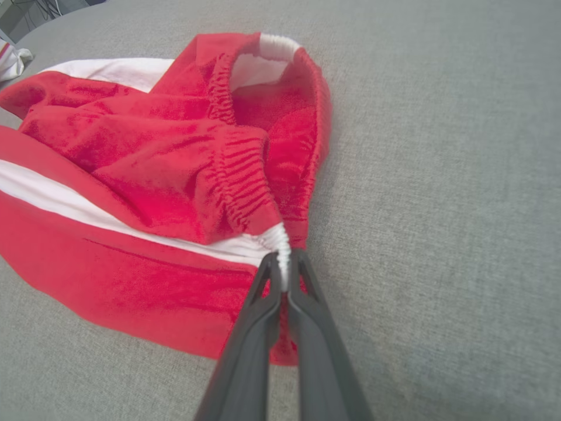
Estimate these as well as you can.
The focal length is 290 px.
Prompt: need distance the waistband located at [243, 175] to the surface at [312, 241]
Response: about 5.0 centimetres

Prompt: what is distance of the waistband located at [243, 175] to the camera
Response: about 11.2 centimetres

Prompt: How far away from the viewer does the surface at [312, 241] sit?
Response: about 14.0 centimetres

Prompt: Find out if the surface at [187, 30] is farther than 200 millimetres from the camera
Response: yes

